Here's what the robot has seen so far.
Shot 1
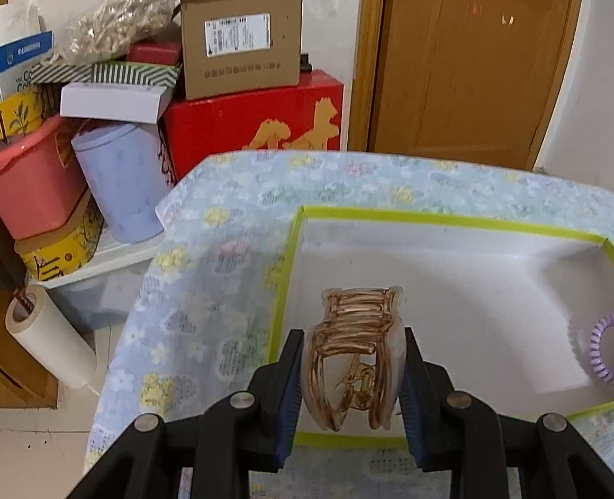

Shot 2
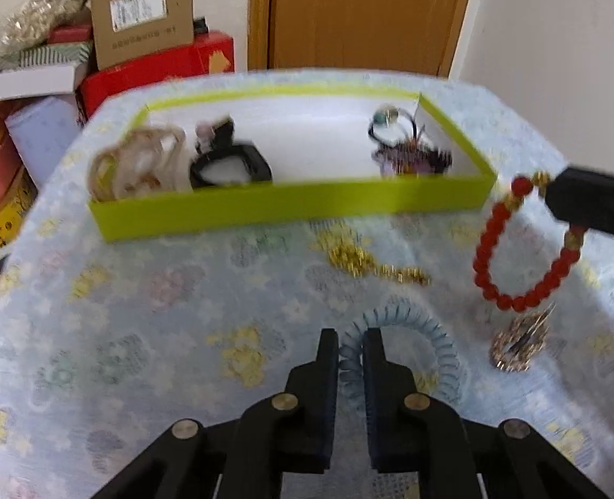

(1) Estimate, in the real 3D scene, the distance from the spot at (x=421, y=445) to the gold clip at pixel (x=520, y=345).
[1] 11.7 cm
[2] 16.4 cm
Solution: 1
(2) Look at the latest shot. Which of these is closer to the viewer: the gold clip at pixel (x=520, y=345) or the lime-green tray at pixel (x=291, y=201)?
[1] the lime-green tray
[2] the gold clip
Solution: 2
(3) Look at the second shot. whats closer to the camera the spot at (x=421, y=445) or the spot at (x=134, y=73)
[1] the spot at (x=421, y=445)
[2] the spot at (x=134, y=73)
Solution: 1
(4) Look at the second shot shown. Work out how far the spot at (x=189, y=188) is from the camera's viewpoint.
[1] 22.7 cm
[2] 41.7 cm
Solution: 1
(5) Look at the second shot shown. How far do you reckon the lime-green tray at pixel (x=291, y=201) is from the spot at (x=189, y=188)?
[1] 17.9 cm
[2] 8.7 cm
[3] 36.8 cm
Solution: 2
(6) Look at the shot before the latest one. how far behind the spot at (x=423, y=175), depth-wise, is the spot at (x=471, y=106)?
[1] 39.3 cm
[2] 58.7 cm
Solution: 2
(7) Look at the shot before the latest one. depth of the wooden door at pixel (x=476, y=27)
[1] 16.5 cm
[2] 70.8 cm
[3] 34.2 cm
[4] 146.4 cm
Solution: 2
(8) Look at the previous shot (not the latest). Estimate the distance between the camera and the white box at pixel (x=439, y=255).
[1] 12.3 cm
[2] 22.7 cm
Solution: 2
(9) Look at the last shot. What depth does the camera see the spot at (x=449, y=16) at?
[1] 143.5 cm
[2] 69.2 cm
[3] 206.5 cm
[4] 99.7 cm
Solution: 4
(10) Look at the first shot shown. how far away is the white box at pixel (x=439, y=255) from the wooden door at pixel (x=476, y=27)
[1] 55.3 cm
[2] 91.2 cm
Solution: 2
